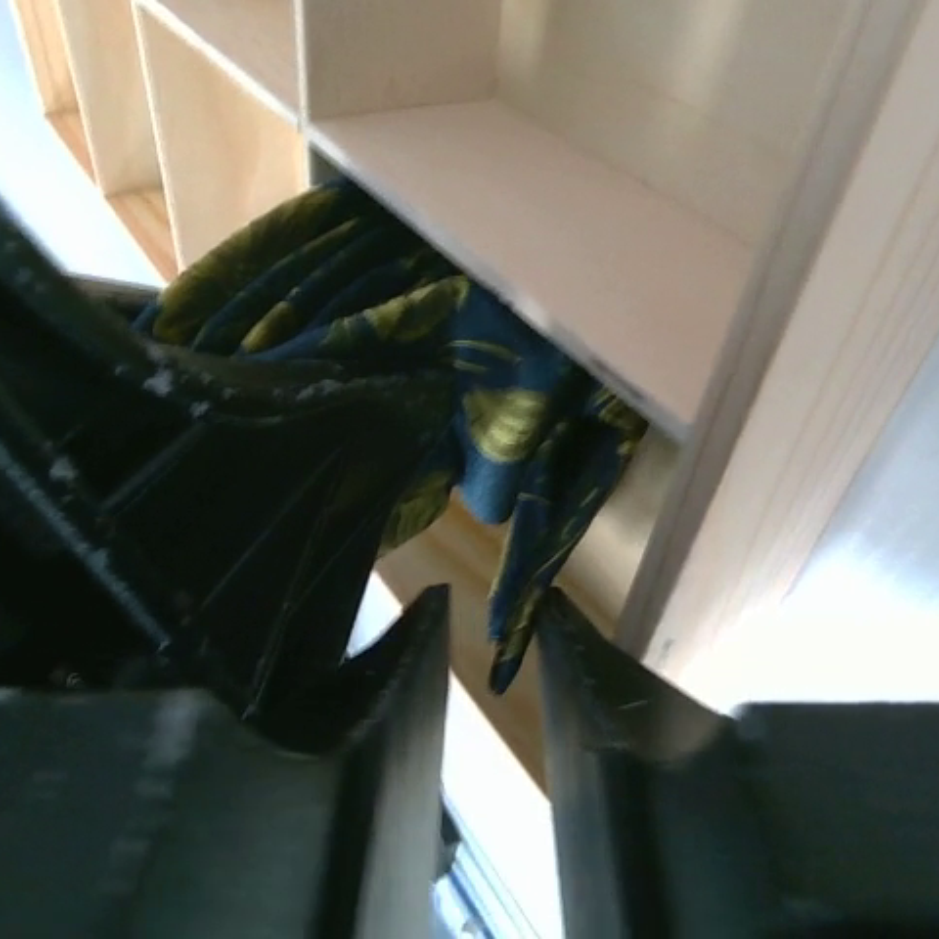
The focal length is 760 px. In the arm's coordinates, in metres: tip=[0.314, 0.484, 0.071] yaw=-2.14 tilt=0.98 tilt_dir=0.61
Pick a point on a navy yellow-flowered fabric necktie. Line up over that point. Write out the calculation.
Navy yellow-flowered fabric necktie: at (327, 282)
Spot straight below the gripper: (659, 502)
Gap right in the picture ≈ -0.035 m
Gap up in the picture ≈ 0.053 m
Picture right, in the arm's axes = (cos(yaw), sin(yaw)) = (cos(-2.14), sin(-2.14)) = (-0.539, -0.842)
Picture up, in the arm's axes = (-sin(yaw), cos(yaw)) = (0.842, -0.539)
Move = gap right · picture right + gap up · picture up = -0.035 · (-0.539, -0.842) + 0.053 · (0.842, -0.539) = (0.063, 0.001) m
Goal = tip + move = (0.314, 0.484) + (0.063, 0.001) = (0.377, 0.485) m
Length of the move = √(0.063² + 0.001²) = 0.063 m
Lined up before the move (within 0.02 m)? 0.063 ≥ 0.02, so no
